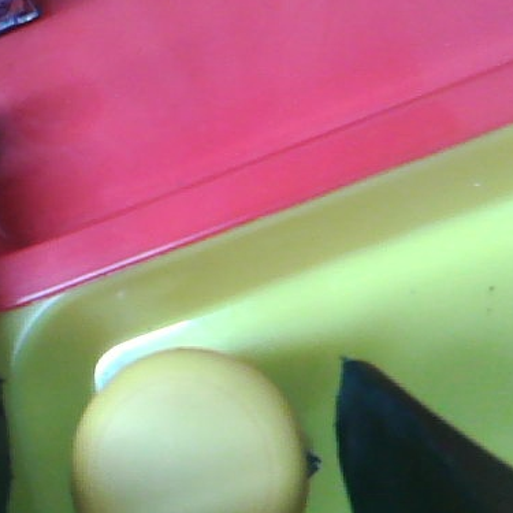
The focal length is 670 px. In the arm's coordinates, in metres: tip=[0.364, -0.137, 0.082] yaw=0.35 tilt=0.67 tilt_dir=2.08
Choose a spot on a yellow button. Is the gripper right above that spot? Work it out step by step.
Yellow button: pixel (192, 463)
Going straight down, the gripper lands at: (182, 420)
Error right in the image ≈ 0.002 m
Error up in the image ≈ -0.006 m
Image right, in the arm's axes = (cos(yaw), sin(yaw)) = (cos(0.35), sin(0.35)) = (0.939, 0.343)
Image up, in the arm's axes = (-sin(yaw), cos(yaw)) = (-0.343, 0.939)
Move = error right · image right + error up · image up = 0.002 · (0.939, 0.343) + (-0.006) · (-0.343, 0.939) = (0.004, -0.005) m
Goal = tip + move = (0.364, -0.137) + (0.004, -0.005) = (0.368, -0.142) m
Length of the move = √(0.004² + (-0.005)²) = 0.006 m
Lined up (within 0.02 m)? 0.006 < 0.02, so yes
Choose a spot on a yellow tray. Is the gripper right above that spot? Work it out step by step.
Yellow tray: pixel (443, 334)
Going straight down, the gripper lands at: (182, 420)
Error right in the image ≈ 0.061 m
Error up in the image ≈ 0.022 m
Image right, in the arm's axes = (cos(yaw), sin(yaw)) = (cos(0.35), sin(0.35)) = (0.939, 0.343)
Image up, in the arm's axes = (-sin(yaw), cos(yaw)) = (-0.343, 0.939)
Move = error right · image right + error up · image up = 0.061 · (0.939, 0.343) + 0.022 · (-0.343, 0.939) = (0.050, 0.042) m
Goal = tip + move = (0.364, -0.137) + (0.050, 0.042) = (0.414, -0.095) m
Length of the move = √(0.050² + 0.042²) = 0.065 m
Lined up (within 0.02 m)? 0.065 ≥ 0.02, so no
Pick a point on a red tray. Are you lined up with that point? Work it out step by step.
Red tray: pixel (279, 75)
Going straight down, the gripper lands at: (182, 420)
Error right in the image ≈ 0.024 m
Error up in the image ≈ 0.103 m
Image right, in the arm's axes = (cos(yaw), sin(yaw)) = (cos(0.35), sin(0.35)) = (0.939, 0.343)
Image up, in the arm's axes = (-sin(yaw), cos(yaw)) = (-0.343, 0.939)
Move = error right · image right + error up · image up = 0.024 · (0.939, 0.343) + 0.103 · (-0.343, 0.939) = (-0.013, 0.105) m
Goal = tip + move = (0.364, -0.137) + (-0.013, 0.105) = (0.351, -0.032) m
Length of the move = √((-0.013)² + 0.105²) = 0.106 m
Lined up (within 0.02 m)? 0.106 ≥ 0.02, so no
